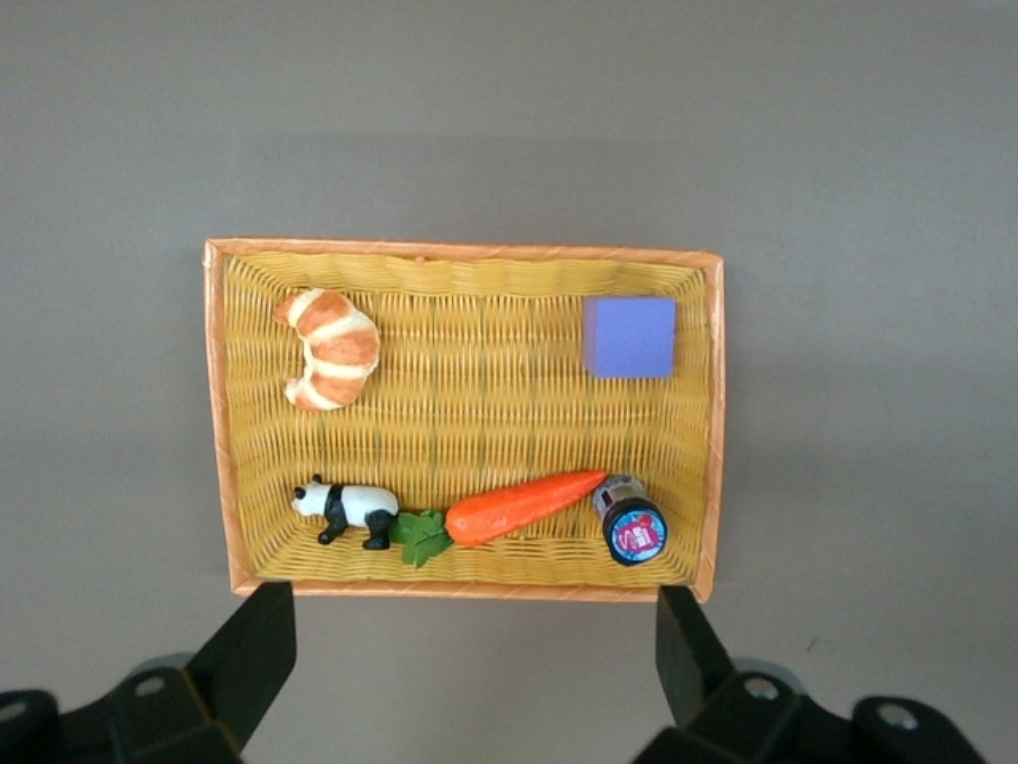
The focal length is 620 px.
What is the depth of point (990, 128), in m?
0.522
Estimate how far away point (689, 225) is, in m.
0.528
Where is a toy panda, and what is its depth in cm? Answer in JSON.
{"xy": [345, 508], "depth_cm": 51.9}
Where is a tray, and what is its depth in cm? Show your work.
Location: (231, 414)
Opposite edges: (213, 414), (722, 425)
Size in pixels = sqrt((722 - 213)^2 + (425 - 414)^2) = 509 px
Actual size: about 39.6 cm
Depth = focal length * actual size / size in pixels = 620 * 39.6 / 509 = 48.2 cm
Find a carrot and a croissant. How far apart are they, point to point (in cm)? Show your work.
Carrot: pixel (525, 505), depth: about 52.5 cm
Croissant: pixel (330, 346), depth: about 48.2 cm
Difference in the image plane: about 20.3 cm
Depth difference = 52.5 - 48.2 = 4.3 cm
Total distance = sqrt(difference in the image plane^2 + depth difference^2) = sqrt(20.3^2 + 4.3^2) = 20.8 cm
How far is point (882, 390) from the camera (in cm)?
55.3
